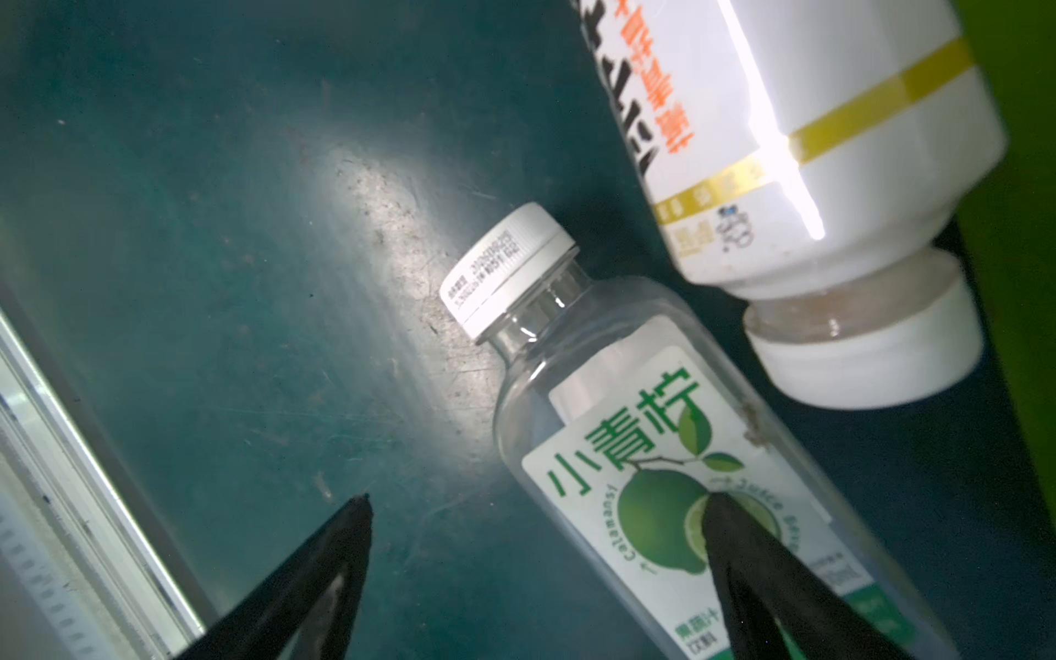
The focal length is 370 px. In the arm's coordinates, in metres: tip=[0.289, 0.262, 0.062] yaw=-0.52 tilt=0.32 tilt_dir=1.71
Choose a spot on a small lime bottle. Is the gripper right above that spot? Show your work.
Small lime bottle: pixel (656, 457)
Spot straight below the gripper: (535, 481)
Offset right in the picture ≈ 0.032 m
Offset up in the picture ≈ 0.012 m
Picture right, in the arm's axes = (cos(yaw), sin(yaw)) = (cos(-0.52), sin(-0.52)) = (0.868, -0.497)
Picture up, in the arm's axes = (-sin(yaw), cos(yaw)) = (0.497, 0.868)
Move = offset right * picture right + offset up * picture up = 0.032 * (0.868, -0.497) + 0.012 * (0.497, 0.868) = (0.034, -0.005) m
Target = tip + move = (0.289, 0.262) + (0.034, -0.005) = (0.323, 0.257) m
Distance to move = sqrt(0.034^2 + (-0.005)^2) = 0.034 m
Lined up (within 0.02 m)? 0.034 >= 0.02, so no
